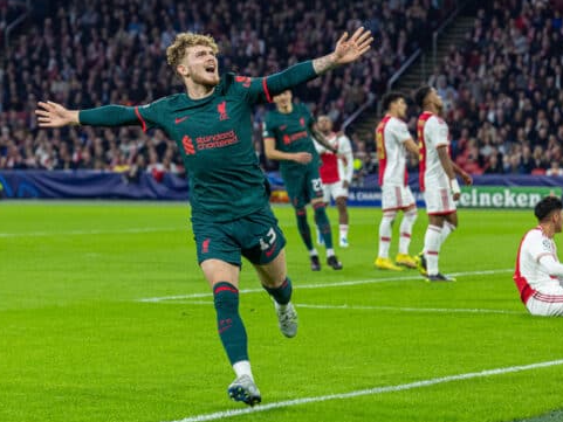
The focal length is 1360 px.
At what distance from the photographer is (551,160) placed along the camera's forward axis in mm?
39094

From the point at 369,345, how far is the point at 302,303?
11.5 feet

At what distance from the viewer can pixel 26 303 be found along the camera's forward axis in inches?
589

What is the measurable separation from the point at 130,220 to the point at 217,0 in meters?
21.8

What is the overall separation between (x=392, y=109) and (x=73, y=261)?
552 cm

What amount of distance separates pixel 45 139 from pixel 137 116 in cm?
4133

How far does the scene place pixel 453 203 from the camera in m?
17.3

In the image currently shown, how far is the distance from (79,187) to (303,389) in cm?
3883

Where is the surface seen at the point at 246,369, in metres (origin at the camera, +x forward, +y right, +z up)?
(8.20, -0.21, -0.96)

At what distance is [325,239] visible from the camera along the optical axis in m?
19.5

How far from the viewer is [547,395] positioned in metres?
8.64

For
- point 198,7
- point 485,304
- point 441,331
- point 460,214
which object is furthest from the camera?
point 198,7

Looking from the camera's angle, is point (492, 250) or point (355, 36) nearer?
point (355, 36)

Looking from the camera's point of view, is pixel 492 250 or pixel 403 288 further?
pixel 492 250

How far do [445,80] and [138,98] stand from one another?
39.3 feet

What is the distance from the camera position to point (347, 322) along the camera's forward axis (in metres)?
12.9

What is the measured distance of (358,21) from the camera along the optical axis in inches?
1905

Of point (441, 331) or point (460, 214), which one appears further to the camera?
point (460, 214)

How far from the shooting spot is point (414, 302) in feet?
48.2

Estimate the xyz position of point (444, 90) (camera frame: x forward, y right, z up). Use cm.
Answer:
(4396, 525, 389)

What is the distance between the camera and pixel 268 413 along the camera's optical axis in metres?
8.19

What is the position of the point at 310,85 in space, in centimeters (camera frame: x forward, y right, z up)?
(4662, 100, 429)

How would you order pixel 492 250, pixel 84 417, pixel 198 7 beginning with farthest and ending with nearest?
1. pixel 198 7
2. pixel 492 250
3. pixel 84 417
